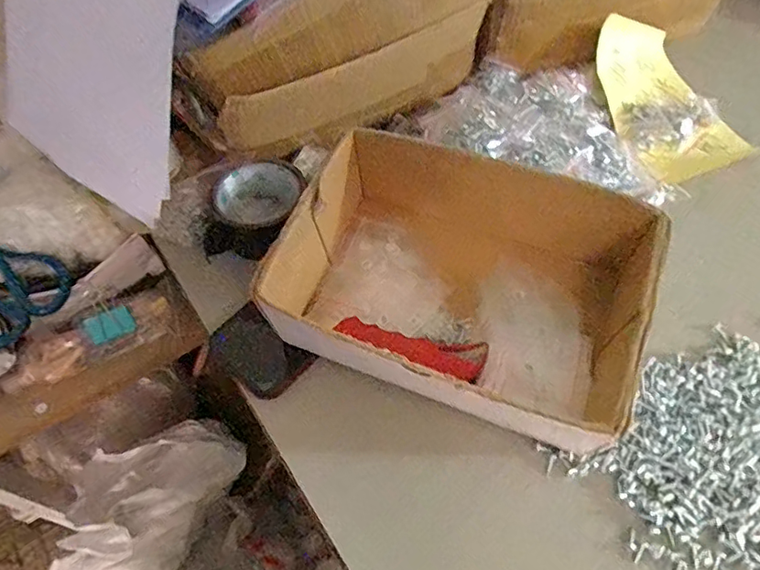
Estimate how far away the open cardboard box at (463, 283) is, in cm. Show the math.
Edges: (291, 213), (645, 345)
Actual size ≈ 29.0 cm
Size in the image = √((645 - 291)² + (345 - 213)²) = 378 px
Focal length ≈ 540 px
Distance = focal length × actual size / size in the image = 540 × 29.0 / 378 = 41.4 cm
